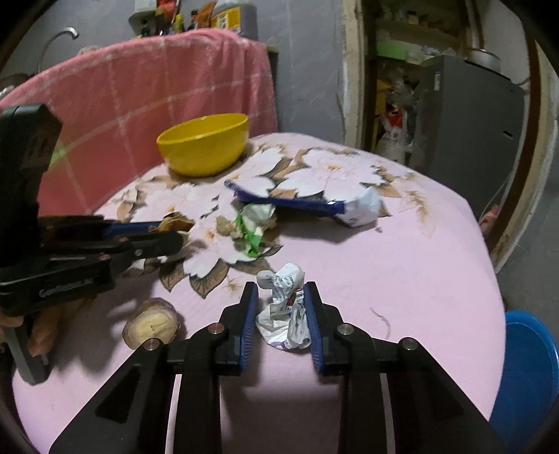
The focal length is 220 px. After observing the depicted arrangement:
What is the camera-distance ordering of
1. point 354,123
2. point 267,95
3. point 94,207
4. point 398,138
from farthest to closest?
point 398,138 → point 354,123 → point 267,95 → point 94,207

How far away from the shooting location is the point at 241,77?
15.61 inches

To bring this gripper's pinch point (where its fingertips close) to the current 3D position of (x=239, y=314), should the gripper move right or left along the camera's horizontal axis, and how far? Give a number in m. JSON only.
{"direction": "left", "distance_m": 0.017}

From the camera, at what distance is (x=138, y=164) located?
288mm

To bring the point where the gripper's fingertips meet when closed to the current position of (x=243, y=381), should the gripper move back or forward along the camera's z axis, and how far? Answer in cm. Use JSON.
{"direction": "back", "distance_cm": 3.9}

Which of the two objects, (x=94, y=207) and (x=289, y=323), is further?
(x=94, y=207)

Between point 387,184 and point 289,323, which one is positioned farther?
point 387,184

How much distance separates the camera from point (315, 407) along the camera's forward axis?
76 mm

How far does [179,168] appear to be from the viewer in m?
0.26

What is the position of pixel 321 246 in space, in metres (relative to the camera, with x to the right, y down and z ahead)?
(0.034, 0.010, 0.165)

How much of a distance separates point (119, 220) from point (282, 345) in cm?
22.5

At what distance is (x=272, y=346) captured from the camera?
0.10 meters

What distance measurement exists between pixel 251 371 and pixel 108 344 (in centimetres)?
10.1

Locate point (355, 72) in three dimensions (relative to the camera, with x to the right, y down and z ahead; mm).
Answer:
(223, -456, 455)

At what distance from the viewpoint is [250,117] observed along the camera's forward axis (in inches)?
18.97

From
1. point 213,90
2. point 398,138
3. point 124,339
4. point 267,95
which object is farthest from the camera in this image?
point 398,138

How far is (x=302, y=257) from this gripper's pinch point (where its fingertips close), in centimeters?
3.9

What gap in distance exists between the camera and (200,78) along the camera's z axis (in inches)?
12.39

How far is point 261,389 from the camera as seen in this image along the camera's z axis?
8.6 cm

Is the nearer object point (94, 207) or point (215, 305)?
point (215, 305)

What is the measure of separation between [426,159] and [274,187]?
3.414ft

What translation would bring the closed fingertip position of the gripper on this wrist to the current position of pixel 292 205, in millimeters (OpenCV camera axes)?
(10, -57, 29)

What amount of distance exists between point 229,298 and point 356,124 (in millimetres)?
626

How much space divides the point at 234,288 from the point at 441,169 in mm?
1066

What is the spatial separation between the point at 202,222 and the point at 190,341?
0.509 feet

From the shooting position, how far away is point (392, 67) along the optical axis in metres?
1.05

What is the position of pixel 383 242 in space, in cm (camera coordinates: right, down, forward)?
(8.1, 0.8, 15.1)
